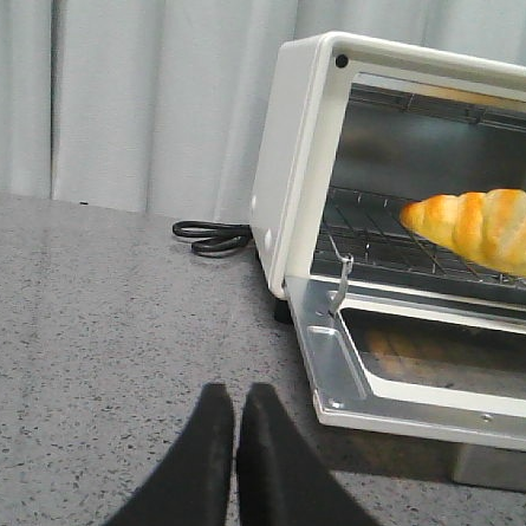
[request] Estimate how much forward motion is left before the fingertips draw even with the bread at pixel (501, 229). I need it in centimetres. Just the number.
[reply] 25.9
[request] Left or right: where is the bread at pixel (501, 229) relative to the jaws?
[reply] right
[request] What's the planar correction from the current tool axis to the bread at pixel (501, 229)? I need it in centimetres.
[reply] 17.1 to the right, 4.2 down
